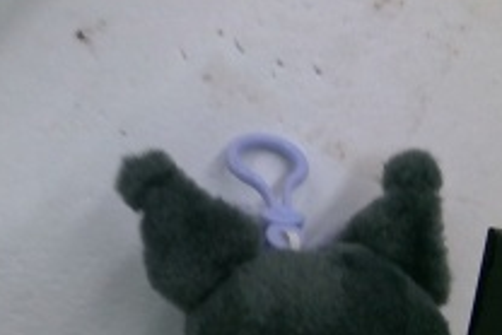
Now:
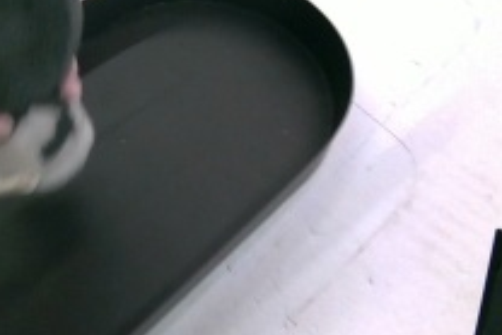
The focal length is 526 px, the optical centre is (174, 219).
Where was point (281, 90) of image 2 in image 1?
out of view
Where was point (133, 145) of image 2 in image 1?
out of view
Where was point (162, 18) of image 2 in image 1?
out of view
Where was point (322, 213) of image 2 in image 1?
out of view
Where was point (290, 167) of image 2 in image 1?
out of view
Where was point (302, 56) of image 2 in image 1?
out of view
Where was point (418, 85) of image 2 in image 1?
out of view
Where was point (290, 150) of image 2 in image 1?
out of view
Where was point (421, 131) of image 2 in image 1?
out of view
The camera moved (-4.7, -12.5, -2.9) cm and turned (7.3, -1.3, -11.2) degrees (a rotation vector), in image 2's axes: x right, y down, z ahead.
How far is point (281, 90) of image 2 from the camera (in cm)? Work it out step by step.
In image 1: out of view, so can't triangulate
Depth by eye ≈ 30.3 cm
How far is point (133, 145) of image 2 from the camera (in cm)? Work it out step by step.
In image 1: out of view, so can't triangulate
Depth by eye ≈ 28.2 cm
